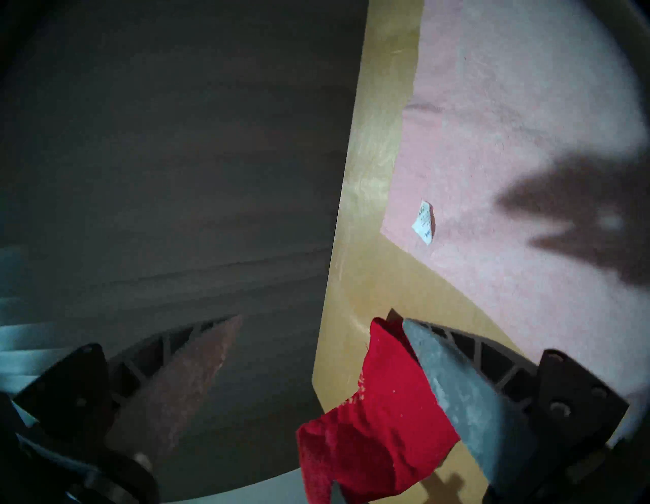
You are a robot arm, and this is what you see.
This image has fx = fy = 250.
In camera coordinates, point (253,161) has a depth of 86 centimeters.
The depth of point (90,336) is 94 centimeters.
The 3D distance between point (90,336) and point (283,207) comes to 107 centimeters.
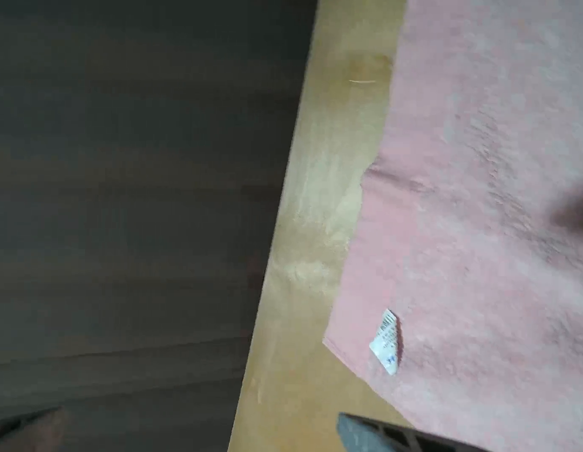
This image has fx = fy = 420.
In camera coordinates, point (389,445) has a depth of 9 centimeters.
The depth of point (190,306) is 109 centimeters.
The 3D distance between point (389,445) and point (28,246) comes to 94 centimeters.
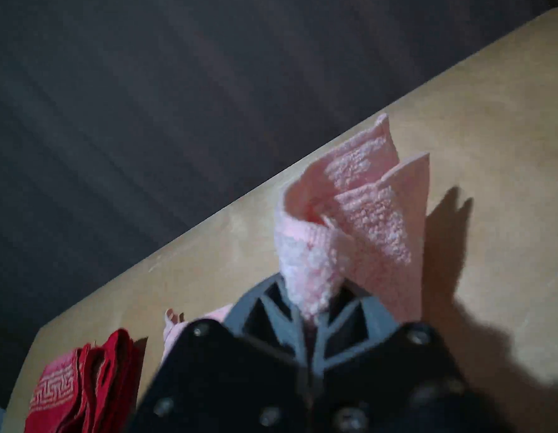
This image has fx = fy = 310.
In camera coordinates, point (120,34) has a depth of 78 centimeters.
The depth of point (225,101) is 91 centimeters.
The 3D distance between point (507,392) and point (82,420) comes to 38 centimeters.
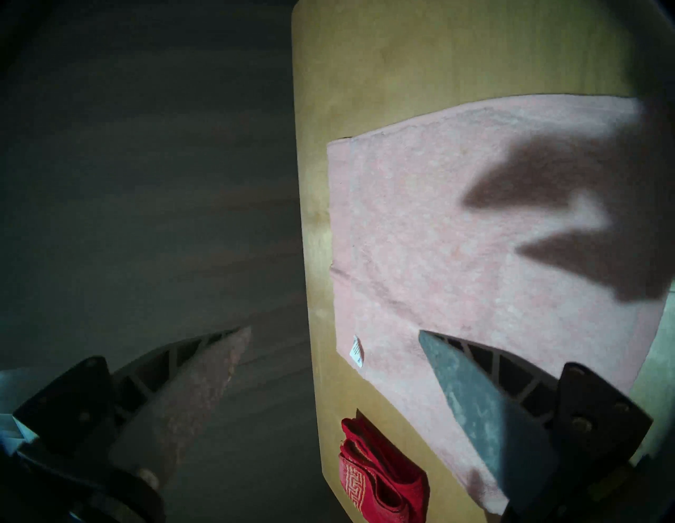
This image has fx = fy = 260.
In camera coordinates, point (216,413) has a depth of 112 centimeters.
The depth of point (235,22) is 68 centimeters.
The 3D distance between point (95,243) and point (235,22) comes to 84 centimeters.
